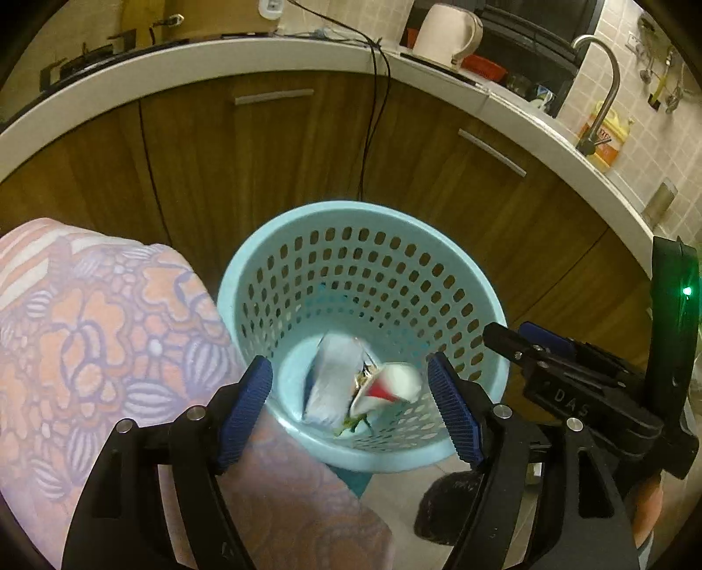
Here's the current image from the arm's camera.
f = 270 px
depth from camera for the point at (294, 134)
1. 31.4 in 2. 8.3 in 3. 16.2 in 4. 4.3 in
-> 3. 16.2 in
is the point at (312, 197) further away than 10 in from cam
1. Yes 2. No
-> 1. Yes
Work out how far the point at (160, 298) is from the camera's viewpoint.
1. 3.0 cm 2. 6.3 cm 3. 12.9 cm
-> 3. 12.9 cm
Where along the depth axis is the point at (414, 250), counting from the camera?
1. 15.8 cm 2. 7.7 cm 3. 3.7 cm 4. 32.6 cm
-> 4. 32.6 cm
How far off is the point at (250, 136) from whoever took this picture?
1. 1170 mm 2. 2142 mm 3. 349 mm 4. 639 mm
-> 3. 349 mm
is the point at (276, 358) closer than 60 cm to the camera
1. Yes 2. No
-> 1. Yes
